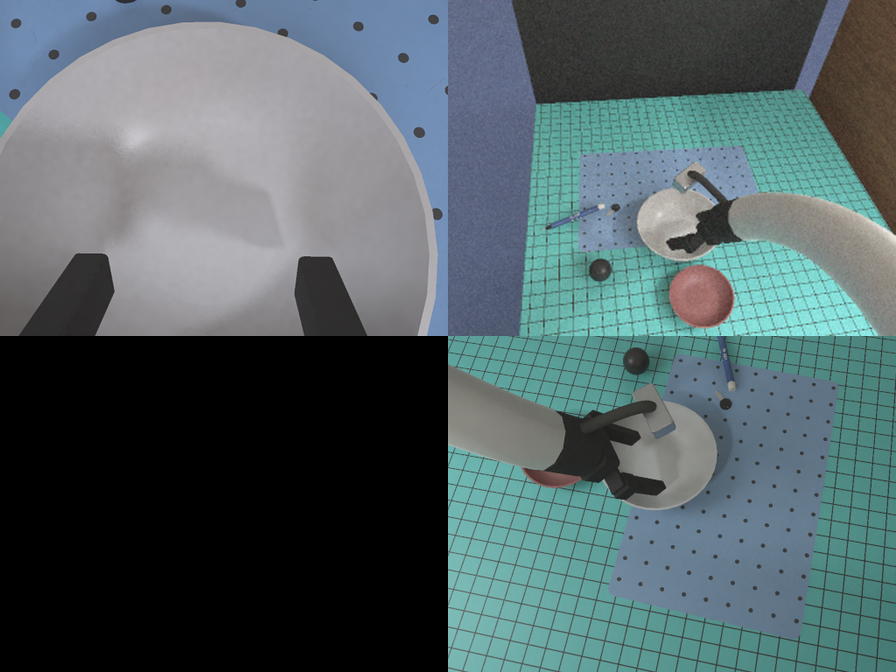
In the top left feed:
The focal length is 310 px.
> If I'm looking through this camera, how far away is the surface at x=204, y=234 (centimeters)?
15.4 cm
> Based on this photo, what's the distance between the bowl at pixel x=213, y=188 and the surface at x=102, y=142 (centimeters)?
5.9 cm
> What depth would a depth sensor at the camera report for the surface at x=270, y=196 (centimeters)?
15.6 cm
